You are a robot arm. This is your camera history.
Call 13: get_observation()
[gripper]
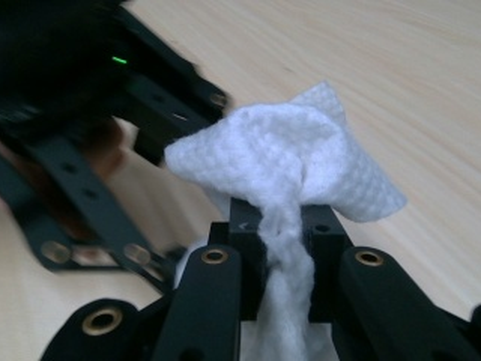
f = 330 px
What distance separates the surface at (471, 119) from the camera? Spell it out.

Nine inches.

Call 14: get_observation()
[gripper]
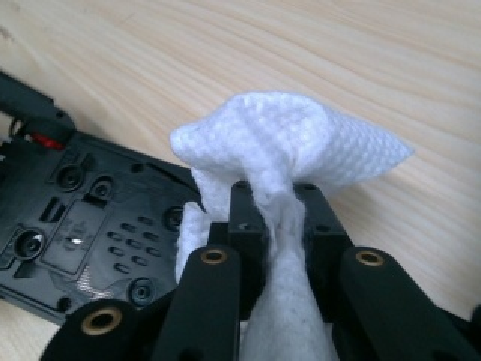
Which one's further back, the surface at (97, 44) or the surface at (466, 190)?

The surface at (97, 44).

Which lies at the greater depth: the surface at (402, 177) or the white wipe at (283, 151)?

The surface at (402, 177).

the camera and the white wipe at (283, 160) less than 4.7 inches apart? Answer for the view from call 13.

Yes.

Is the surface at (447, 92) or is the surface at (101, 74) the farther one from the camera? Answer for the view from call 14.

The surface at (101, 74).

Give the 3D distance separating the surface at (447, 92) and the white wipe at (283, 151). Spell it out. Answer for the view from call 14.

Five inches.

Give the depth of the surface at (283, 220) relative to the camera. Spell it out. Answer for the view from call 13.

Three inches.

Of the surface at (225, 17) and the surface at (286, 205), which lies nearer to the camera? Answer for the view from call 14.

The surface at (286, 205).

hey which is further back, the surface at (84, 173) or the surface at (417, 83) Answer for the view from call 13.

The surface at (417, 83).

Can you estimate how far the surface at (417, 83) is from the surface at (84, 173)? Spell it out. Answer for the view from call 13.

Ten inches.

